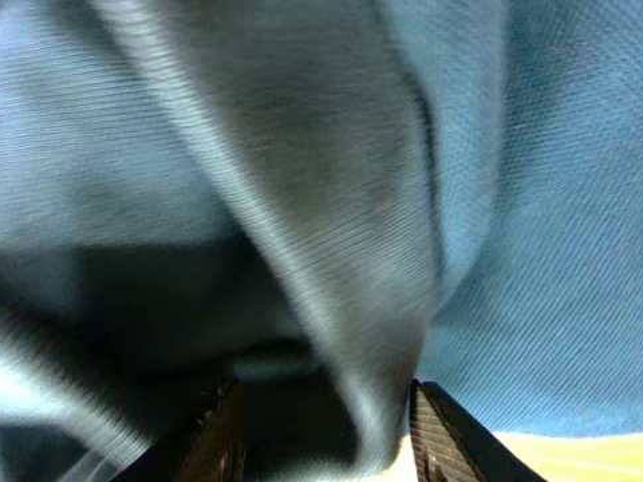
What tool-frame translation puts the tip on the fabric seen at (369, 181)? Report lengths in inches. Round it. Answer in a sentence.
In the tool frame, the fabric seen at (369, 181) is offset from the fingertips by 0 inches to the right, 2 inches up and 1 inch forward.
